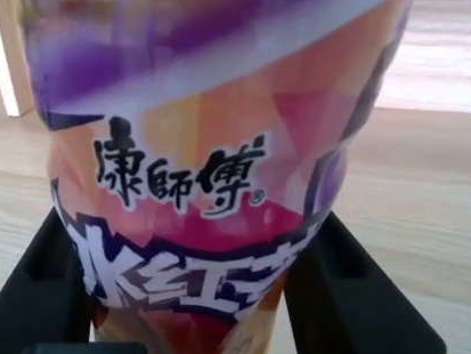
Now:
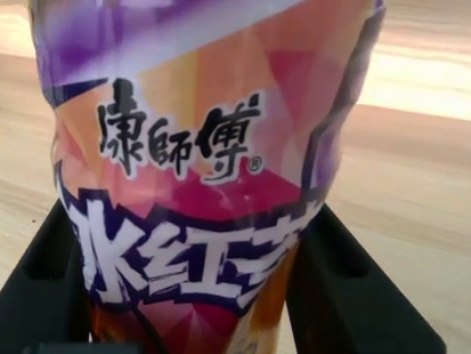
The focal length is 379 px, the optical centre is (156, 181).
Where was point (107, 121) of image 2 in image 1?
moved
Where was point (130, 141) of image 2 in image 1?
moved
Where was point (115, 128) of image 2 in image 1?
moved
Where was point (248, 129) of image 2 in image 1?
moved
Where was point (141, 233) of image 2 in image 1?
moved
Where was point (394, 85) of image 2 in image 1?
[392, 79]
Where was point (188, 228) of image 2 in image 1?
moved
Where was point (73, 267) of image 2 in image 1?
on the gripper
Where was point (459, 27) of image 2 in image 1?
[470, 3]
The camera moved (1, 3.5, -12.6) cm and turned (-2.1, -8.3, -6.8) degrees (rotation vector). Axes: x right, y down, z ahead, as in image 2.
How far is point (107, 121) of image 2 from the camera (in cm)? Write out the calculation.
Same point in image 1: it moved, so can't triangulate
Depth by eye: about 6.1 cm
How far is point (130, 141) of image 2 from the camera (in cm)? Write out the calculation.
Same point in image 1: it moved, so can't triangulate
Depth by eye: about 6.1 cm
